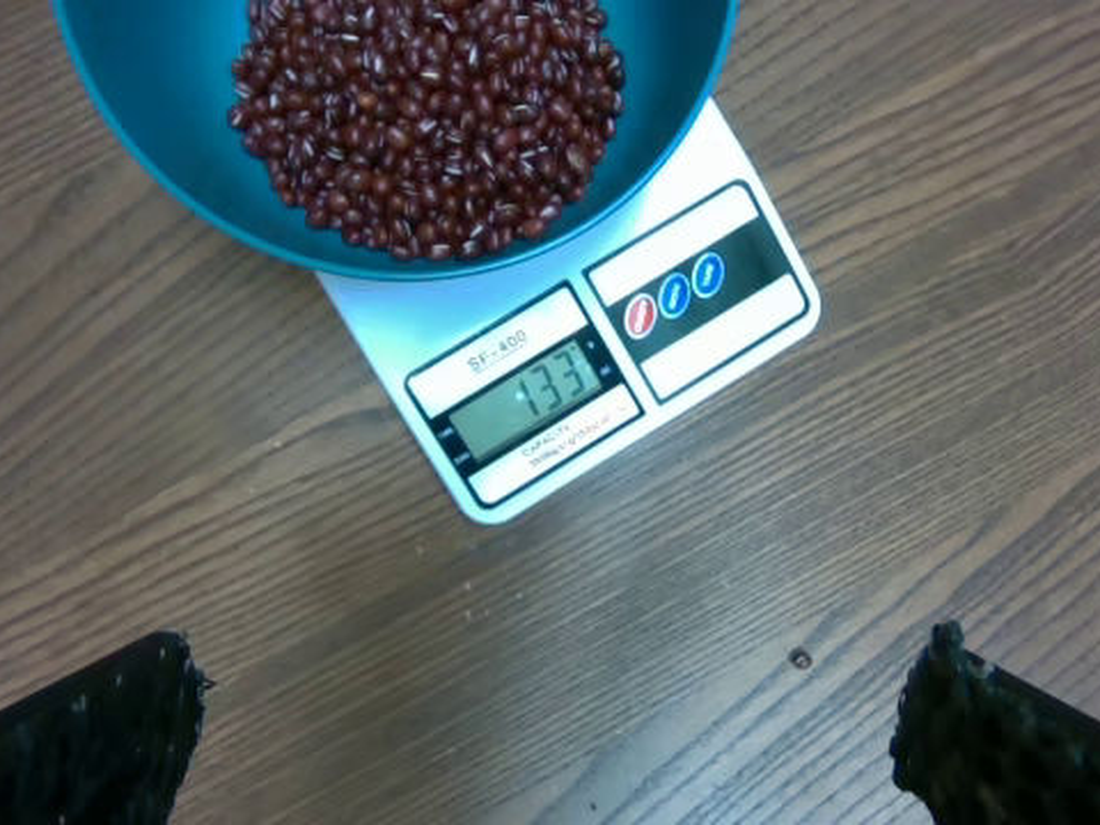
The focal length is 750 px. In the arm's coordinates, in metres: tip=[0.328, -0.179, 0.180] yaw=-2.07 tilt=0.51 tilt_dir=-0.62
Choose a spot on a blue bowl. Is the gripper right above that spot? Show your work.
Blue bowl: at (156, 46)
Going straight down, the gripper lands at: (529, 526)
Gap right in the picture ≈ -0.107 m
Gap up in the picture ≈ 0.141 m
Picture right, in the arm's axes = (cos(yaw), sin(yaw)) = (cos(-2.07), sin(-2.07)) = (-0.479, -0.878)
Picture up, in the arm's axes = (-sin(yaw), cos(yaw)) = (0.878, -0.479)
Move = gap right × picture right + gap up × picture up = -0.107 × (-0.479, -0.878) + 0.141 × (0.878, -0.479) = (0.175, 0.026) m
Target = tip + move = (0.328, -0.179) + (0.175, 0.026) = (0.503, -0.153) m
Length of the move = √(0.175² + 0.026²) = 0.177 m
Lined up (within 0.02 m)? 0.177 ≥ 0.02, so no
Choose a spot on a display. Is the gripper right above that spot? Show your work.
Display: at (558, 381)
Going straight down, the gripper lands at: (529, 526)
Gap right in the picture ≈ 0.008 m
Gap up in the picture ≈ 0.054 m
Picture right, in the arm's axes = (cos(yaw), sin(yaw)) = (cos(-2.07), sin(-2.07)) = (-0.479, -0.878)
Picture up, in the arm's axes = (-sin(yaw), cos(yaw)) = (0.878, -0.479)
Move = gap right × picture right + gap up × picture up = 0.008 × (-0.479, -0.878) + 0.054 × (0.878, -0.479) = (0.044, -0.033) m
Target = tip + move = (0.328, -0.179) + (0.044, -0.033) = (0.372, -0.212) m
Length of the move = √(0.044² + (-0.033)²) = 0.055 m
Lined up (within 0.02 m)? 0.055 ≥ 0.02, so no
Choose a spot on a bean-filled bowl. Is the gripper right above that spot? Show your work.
Bean-filled bowl: at (406, 138)
Going straight down, the gripper lands at: (529, 526)
Gap right in the picture ≈ -0.040 m
Gap up in the picture ≈ 0.121 m
Picture right, in the arm's axes = (cos(yaw), sin(yaw)) = (cos(-2.07), sin(-2.07)) = (-0.479, -0.878)
Picture up, in the arm's axes = (-sin(yaw), cos(yaw)) = (0.878, -0.479)
Move = gap right × picture right + gap up × picture up = -0.040 × (-0.479, -0.878) + 0.121 × (0.878, -0.479) = (0.125, -0.023) m
Target = tip + move = (0.328, -0.179) + (0.125, -0.023) = (0.453, -0.202) m
Length of the move = √(0.125² + (-0.023)²) = 0.127 m
Lined up (within 0.02 m)? 0.127 ≥ 0.02, so no
